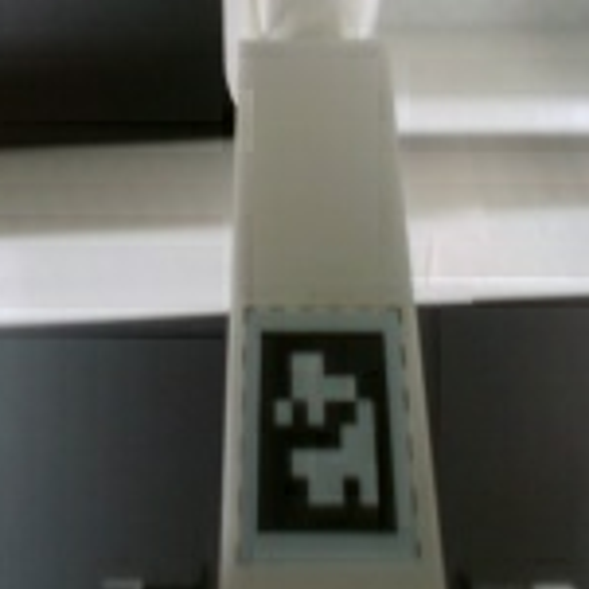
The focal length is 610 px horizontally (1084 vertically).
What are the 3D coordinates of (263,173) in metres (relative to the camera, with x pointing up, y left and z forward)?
(0.010, 0.005, 0.095)

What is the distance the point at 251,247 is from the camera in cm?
9.0

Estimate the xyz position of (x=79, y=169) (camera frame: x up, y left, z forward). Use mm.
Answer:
(23, 72, 206)

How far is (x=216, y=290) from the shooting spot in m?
0.20

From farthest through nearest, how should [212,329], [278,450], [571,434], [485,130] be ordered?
[571,434], [212,329], [485,130], [278,450]

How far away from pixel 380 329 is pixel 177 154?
0.14 metres

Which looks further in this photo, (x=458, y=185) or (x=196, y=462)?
(x=196, y=462)

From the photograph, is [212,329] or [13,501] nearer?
[212,329]

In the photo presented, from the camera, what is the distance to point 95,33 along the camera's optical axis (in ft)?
0.66

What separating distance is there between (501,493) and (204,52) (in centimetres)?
17.8

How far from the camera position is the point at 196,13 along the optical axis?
19.8cm

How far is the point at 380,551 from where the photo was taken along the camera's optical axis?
2.94 inches

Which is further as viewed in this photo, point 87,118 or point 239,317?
point 87,118

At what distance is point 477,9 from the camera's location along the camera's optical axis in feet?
0.65

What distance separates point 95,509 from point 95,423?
0.108 ft

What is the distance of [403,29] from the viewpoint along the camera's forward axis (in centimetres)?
20.0

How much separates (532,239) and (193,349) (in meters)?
0.13

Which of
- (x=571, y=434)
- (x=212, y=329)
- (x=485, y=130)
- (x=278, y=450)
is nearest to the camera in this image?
(x=278, y=450)

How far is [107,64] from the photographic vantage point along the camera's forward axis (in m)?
0.20

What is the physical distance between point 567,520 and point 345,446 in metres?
0.25

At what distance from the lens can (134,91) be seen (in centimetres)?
20.8

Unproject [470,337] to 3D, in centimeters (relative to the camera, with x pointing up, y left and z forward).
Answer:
(-1.0, -7.1, 25.0)

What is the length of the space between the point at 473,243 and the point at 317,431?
12.8 centimetres
